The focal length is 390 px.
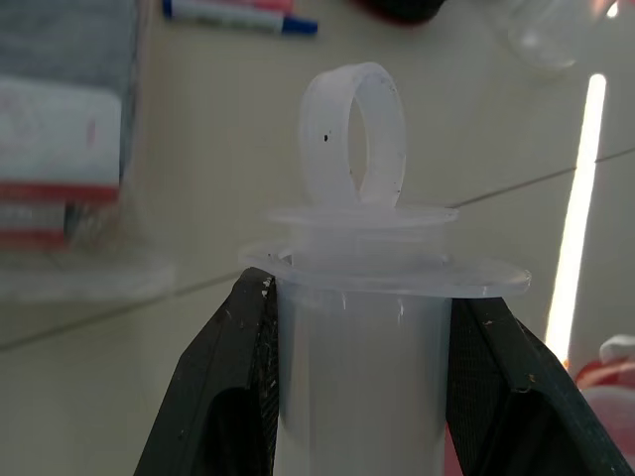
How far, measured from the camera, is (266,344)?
7.1 centimetres

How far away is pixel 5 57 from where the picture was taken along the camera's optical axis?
0.635ft

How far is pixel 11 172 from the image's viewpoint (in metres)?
0.175

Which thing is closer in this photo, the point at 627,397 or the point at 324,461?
the point at 324,461

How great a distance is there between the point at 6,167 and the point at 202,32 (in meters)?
0.207

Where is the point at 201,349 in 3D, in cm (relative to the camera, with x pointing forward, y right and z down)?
(6.6, -2.0, 1.9)

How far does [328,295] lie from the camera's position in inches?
2.89

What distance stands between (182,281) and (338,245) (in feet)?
0.581

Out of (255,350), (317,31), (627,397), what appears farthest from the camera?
(317,31)

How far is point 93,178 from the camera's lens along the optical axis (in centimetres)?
18.9

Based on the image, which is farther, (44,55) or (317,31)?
(317,31)

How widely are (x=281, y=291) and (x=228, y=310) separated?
12 millimetres

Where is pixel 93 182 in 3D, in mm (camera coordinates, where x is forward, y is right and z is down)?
(189, -109, -28)

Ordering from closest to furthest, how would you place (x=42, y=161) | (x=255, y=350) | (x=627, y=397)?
(x=255, y=350) < (x=42, y=161) < (x=627, y=397)

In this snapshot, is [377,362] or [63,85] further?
[63,85]

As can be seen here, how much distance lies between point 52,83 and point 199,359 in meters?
0.203

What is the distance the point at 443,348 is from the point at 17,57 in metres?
0.244

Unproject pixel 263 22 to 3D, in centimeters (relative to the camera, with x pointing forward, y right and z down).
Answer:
(33.3, -4.7, -18.8)

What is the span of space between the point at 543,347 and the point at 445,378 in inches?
0.79

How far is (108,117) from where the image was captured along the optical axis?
203 mm

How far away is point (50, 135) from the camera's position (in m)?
0.186

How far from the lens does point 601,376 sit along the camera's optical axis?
250 mm

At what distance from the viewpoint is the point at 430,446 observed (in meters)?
0.077
